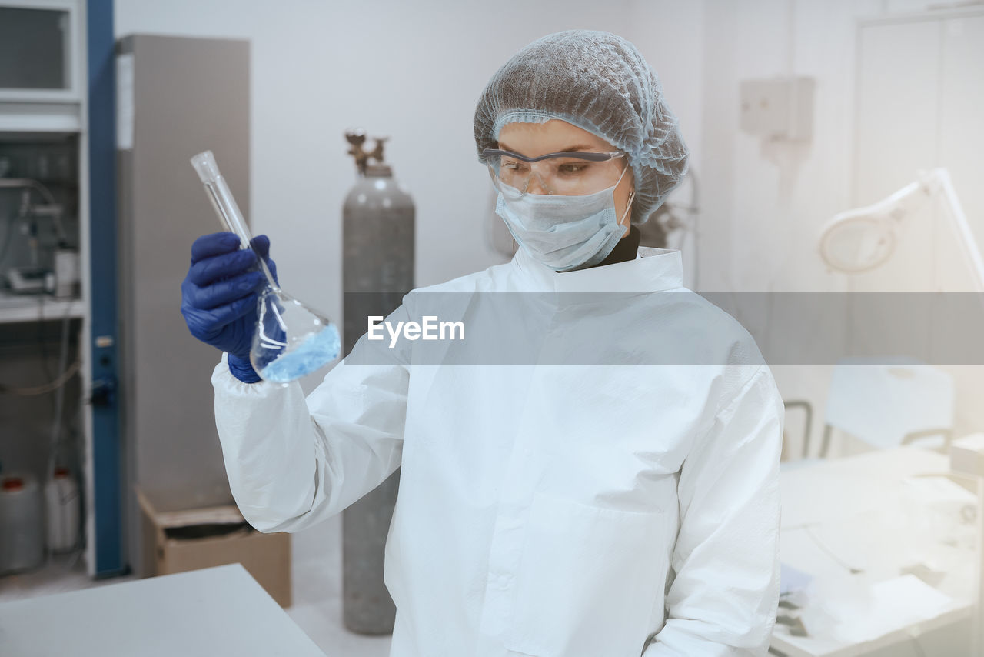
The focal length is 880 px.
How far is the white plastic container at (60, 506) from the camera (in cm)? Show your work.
Edges: (61, 469), (65, 553)
True size ≈ 28.3 cm
Size in pixels = √((65 - 61)² + (553 - 469)²) = 84 px
Distance from the camera = focal length · true size / size in pixels = 880 · 28.3 / 84 = 296.5 cm
